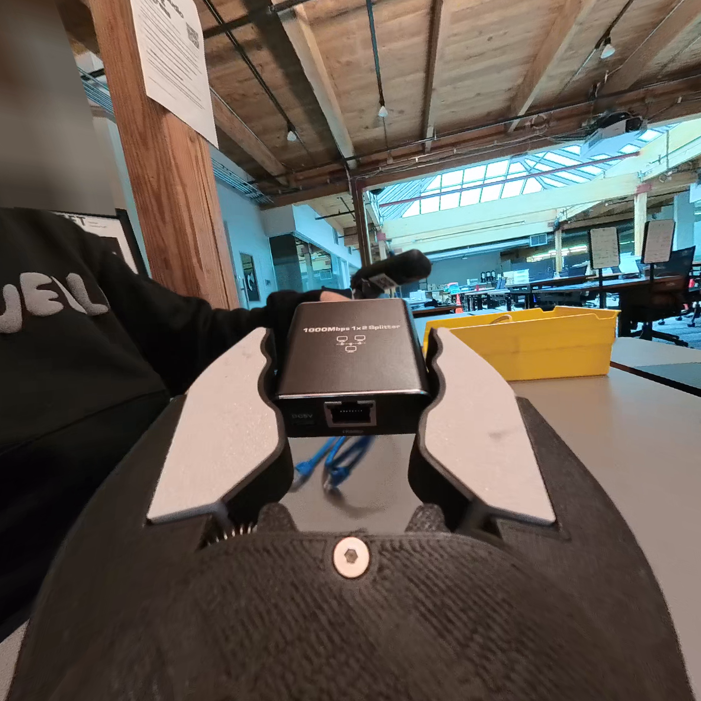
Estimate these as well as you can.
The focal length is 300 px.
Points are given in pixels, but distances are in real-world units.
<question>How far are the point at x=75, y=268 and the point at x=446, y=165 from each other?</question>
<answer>Somewhere around 18.7 ft.</answer>
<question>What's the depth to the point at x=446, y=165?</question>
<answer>15.9 ft, roughly.</answer>
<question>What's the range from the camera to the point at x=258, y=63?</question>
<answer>The point at x=258, y=63 sits about 10.1 ft away.</answer>
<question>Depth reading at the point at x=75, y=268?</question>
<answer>Roughly 1.1 ft from the viewpoint.</answer>
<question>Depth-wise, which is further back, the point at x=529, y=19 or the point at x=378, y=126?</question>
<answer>I think the point at x=378, y=126.</answer>
